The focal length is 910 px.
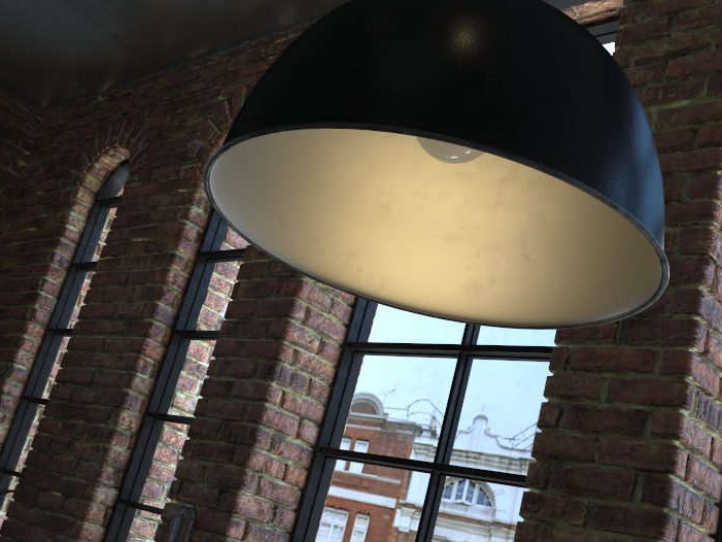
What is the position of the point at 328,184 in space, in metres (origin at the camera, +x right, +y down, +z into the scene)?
(-0.05, -0.12, 1.27)

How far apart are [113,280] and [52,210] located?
2.74 feet

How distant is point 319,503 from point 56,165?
2.38 m

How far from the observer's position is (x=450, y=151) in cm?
108

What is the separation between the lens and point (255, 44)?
349cm

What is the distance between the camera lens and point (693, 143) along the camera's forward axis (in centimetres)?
207

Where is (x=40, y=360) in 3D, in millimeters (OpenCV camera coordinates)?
(-1384, 384, 3842)

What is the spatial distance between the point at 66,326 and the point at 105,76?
1156 mm

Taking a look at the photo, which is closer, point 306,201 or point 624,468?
point 306,201

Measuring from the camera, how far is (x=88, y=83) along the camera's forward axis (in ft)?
13.9

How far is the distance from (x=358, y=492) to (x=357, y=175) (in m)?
1.56

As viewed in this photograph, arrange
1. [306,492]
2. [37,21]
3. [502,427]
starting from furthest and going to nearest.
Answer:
1. [37,21]
2. [306,492]
3. [502,427]

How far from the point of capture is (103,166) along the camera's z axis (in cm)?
405

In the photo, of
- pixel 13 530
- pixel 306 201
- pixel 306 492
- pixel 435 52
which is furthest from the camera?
pixel 13 530

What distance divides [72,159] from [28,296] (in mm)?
697

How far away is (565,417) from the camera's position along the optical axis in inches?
77.6

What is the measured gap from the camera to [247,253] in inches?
117

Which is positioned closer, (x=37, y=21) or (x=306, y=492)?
(x=306, y=492)

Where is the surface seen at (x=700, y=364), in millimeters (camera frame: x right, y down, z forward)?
(690, 191, 1885)

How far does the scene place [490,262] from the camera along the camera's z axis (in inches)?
50.6

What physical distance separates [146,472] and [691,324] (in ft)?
6.36

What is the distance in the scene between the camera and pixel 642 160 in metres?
0.90

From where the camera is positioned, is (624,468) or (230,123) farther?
(230,123)
